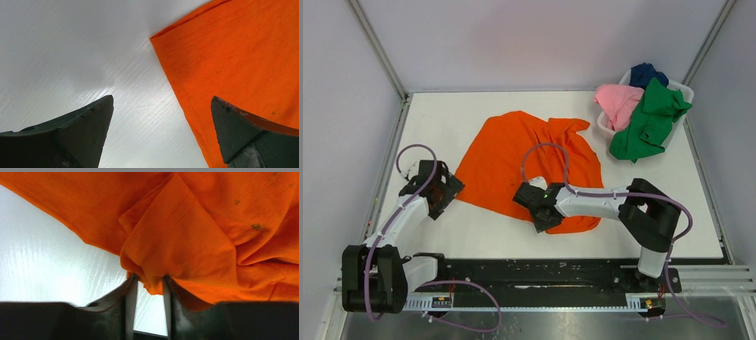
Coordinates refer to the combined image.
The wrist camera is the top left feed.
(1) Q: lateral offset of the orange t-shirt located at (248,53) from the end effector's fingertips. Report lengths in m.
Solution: 0.112 right
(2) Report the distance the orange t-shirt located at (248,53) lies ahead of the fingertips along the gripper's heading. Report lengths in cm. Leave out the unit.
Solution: 6.9
